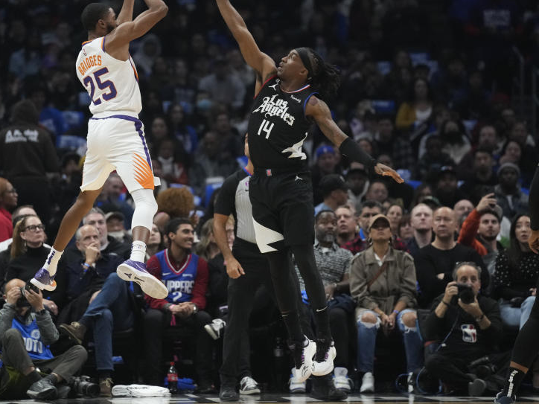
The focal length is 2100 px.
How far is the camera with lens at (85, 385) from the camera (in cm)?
1871.9
